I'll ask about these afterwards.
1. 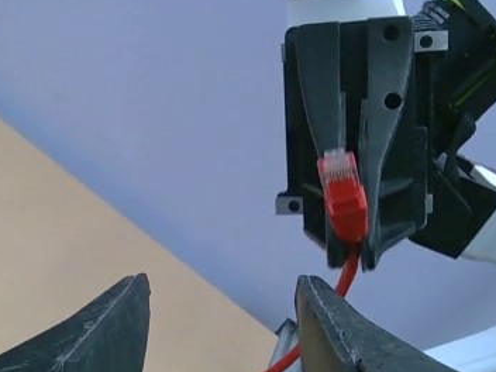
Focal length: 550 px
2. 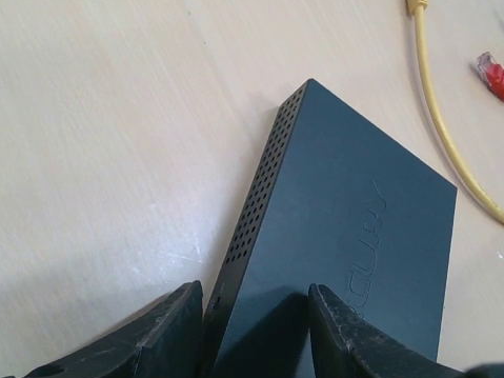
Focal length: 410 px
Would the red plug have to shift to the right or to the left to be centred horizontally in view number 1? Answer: left
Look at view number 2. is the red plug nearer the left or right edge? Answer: right
